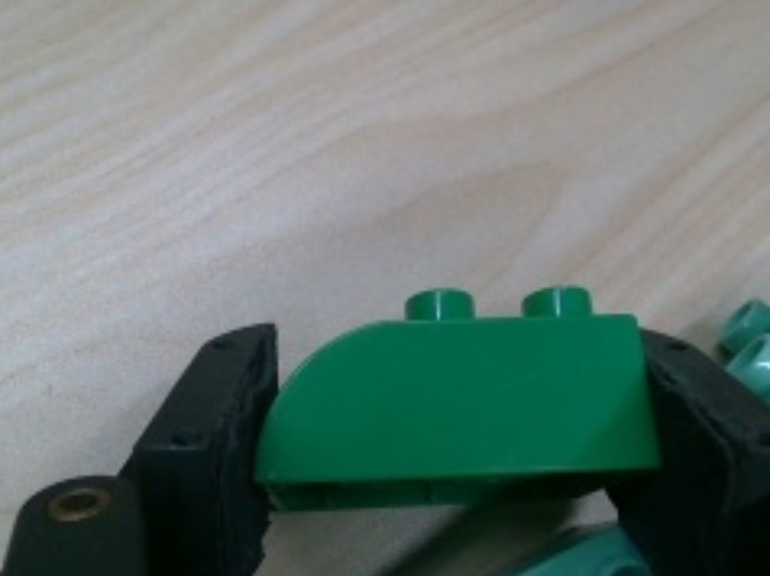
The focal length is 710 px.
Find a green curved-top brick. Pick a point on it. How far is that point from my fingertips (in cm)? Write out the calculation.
Where the fingertips would meet: at (441, 393), depth ≈ 11.4 cm
Green curved-top brick: at (454, 406), depth ≈ 7.9 cm
Forward = object depth - fingertip depth = 7.9 - 11.4 = -3.5 cm
Right of the fingertips ≈ -0.1 cm
Down from the fingertips ≈ -0.1 cm
Straight-line distance = sqrt(forward^2 + right^2 + down^2) = sqrt((-3.5)^2 + (-0.1)^2 + (-0.1)^2) = 3.5 cm
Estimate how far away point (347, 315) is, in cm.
12.0
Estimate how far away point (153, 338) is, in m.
0.116
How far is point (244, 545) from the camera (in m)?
0.076
